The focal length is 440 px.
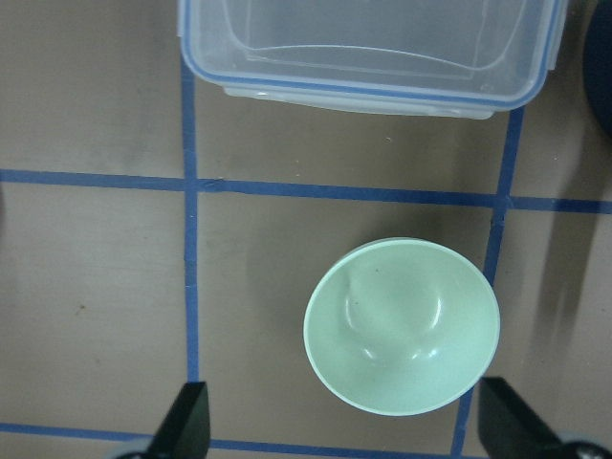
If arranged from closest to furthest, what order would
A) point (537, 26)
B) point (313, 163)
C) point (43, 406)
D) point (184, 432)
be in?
point (184, 432)
point (537, 26)
point (313, 163)
point (43, 406)

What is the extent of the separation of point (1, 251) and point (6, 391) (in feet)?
0.450

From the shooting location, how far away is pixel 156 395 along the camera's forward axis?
396 mm

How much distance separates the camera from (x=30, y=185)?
1.143ft

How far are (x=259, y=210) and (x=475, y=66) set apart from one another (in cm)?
18.7

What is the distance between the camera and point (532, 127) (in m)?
0.320

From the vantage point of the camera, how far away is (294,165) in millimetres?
336

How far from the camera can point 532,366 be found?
371mm

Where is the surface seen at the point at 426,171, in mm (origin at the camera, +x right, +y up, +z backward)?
(88, 43, -332)

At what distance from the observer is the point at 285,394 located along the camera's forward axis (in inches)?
15.34

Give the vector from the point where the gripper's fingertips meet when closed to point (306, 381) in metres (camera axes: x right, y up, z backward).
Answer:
(-0.013, -0.074, -0.225)

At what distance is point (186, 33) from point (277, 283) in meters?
0.197

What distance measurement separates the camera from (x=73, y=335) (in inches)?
15.08

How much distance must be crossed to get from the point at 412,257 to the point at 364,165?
0.078 m

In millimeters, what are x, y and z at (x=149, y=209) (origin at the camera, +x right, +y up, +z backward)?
(-124, 15, -350)

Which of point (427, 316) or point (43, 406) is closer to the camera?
point (427, 316)

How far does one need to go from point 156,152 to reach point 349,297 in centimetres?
18.7

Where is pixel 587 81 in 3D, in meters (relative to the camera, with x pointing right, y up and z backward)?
(0.195, 0.103, -0.308)

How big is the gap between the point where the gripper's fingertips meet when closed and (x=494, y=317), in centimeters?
18.1

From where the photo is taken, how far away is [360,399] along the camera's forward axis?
0.328 meters

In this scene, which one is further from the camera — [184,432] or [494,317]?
[494,317]

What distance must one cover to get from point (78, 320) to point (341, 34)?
1.029ft

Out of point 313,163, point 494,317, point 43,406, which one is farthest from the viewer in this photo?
point 43,406

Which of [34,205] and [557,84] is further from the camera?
[34,205]

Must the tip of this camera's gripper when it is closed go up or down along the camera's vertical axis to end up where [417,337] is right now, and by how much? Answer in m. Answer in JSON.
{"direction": "down", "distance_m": 0.029}

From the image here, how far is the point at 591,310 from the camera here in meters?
0.356

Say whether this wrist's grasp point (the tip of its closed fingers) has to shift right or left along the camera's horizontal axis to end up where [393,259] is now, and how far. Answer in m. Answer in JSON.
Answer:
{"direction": "right", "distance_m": 0.054}
